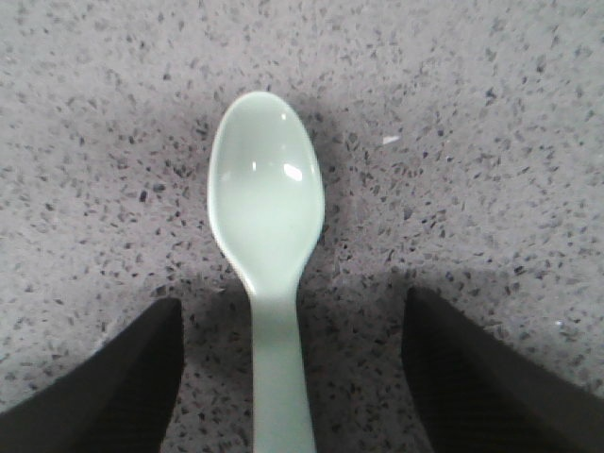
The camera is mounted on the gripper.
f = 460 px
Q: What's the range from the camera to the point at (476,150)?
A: Approximately 0.152 meters
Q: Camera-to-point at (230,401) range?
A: Approximately 0.137 meters
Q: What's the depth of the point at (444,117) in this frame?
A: Approximately 0.154 meters
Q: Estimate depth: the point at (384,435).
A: Approximately 0.138 meters
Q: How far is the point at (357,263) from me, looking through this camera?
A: Approximately 0.146 meters
